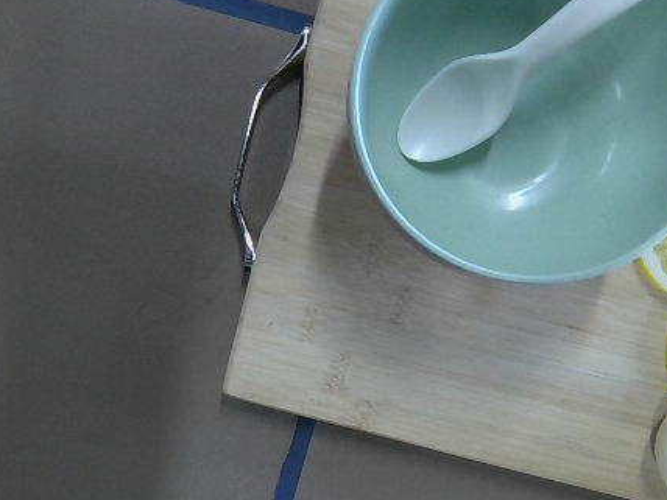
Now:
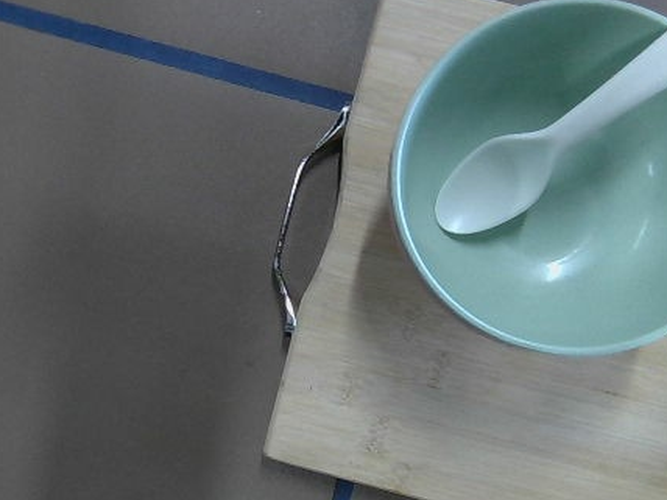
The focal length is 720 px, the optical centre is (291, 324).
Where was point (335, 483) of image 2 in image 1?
[297, 421]
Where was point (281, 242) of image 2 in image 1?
[239, 172]
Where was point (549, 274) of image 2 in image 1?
[514, 203]
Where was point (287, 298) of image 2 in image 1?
[246, 231]
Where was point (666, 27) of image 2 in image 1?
out of view
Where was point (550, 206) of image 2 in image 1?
[516, 132]
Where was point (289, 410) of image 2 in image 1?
[248, 346]
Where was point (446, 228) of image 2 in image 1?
[409, 156]
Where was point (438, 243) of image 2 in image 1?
[400, 172]
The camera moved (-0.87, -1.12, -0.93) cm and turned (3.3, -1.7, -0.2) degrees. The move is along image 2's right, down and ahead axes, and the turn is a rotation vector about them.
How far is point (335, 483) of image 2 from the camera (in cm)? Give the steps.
Same point in image 1: (297, 421)
Lens distortion: small
Corrected for the turn = (297, 421) rotated by (-3.3, 1.7, 0.2) degrees = (318, 464)
Parallax in y = 464 − 483 = -19 px
Pixels from centre = 464 − 324 = 140 px
Depth = (focal length × move down − pixels from centre × move ahead) ÷ parallax = (720 × (-1.12) − 140 × (-0.93)) ÷ (-19) = (-806.4 − (-130.2)) ÷ (-19) = -676.2 ÷ (-19) = 35.6 cm
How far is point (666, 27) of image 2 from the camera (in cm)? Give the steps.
Same point in image 1: out of view, so can't triangulate
Estimated depth ≈ 26.9 cm
